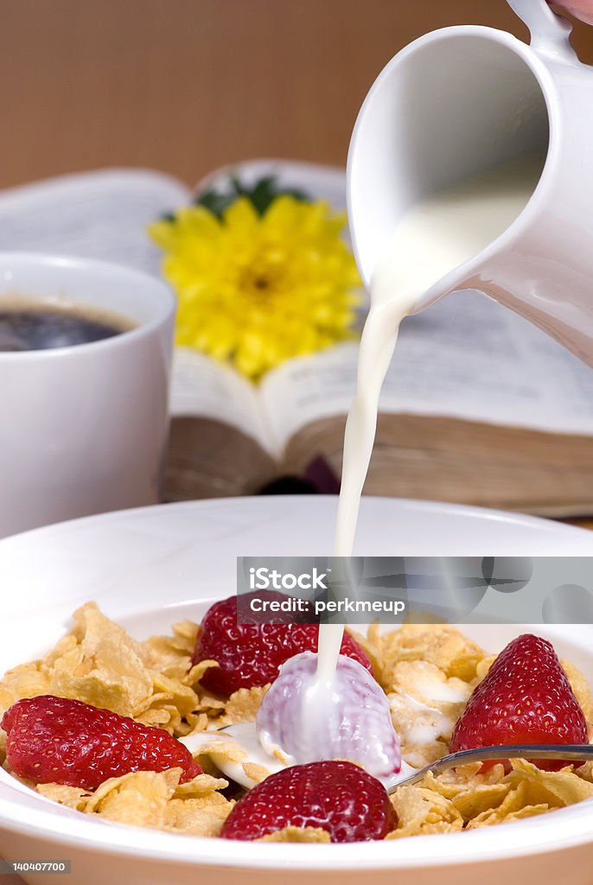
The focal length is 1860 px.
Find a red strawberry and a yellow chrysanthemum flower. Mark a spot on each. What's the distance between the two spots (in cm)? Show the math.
Red strawberry: at (255, 649), depth ≈ 42.5 cm
Yellow chrysanthemum flower: at (259, 280), depth ≈ 60.8 cm
Gap in the image plane ≈ 10.0 cm
Depth gap = 60.8 − 42.5 = 18.3 cm
Distance = √(gap in the image plane² + depth gap²) = √(10.0² + 18.3²) = 20.9 cm
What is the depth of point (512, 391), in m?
0.585
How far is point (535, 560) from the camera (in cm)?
45.1
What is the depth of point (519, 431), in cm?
55.5
